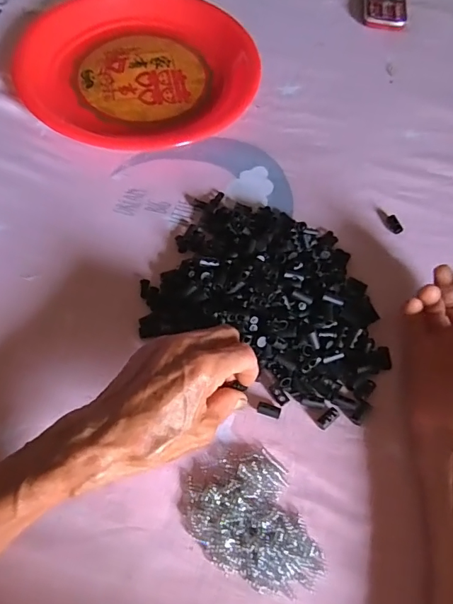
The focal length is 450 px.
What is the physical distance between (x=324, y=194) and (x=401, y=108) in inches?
6.45

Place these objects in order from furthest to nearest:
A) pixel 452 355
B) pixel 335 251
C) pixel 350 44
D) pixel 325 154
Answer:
1. pixel 350 44
2. pixel 325 154
3. pixel 335 251
4. pixel 452 355

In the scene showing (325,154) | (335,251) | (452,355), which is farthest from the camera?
(325,154)

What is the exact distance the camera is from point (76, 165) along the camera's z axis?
17.70 inches

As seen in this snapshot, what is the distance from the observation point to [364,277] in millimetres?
416

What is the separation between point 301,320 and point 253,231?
9.1cm

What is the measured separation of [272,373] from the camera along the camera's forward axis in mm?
365

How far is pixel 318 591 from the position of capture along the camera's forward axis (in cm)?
30.0

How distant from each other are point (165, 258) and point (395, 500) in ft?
0.88

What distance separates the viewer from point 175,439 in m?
0.28

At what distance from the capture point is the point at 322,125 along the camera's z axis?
0.51 m

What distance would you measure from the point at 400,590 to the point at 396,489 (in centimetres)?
6.5

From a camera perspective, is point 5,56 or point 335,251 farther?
point 5,56

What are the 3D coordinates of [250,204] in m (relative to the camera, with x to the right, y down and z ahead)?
(0.023, -0.095, 0.443)

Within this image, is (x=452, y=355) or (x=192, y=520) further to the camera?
(x=452, y=355)

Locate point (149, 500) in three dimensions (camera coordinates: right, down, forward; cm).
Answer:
(-5.5, 14.1, 31.8)

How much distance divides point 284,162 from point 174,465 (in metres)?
0.32

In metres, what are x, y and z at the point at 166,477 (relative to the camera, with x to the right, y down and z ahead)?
(-0.044, 0.128, 0.325)

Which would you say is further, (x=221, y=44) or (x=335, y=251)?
(x=221, y=44)

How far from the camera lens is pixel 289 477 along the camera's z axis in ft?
1.09

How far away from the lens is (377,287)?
409mm

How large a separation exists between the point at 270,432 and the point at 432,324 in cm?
16.1

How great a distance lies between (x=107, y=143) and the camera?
0.47m
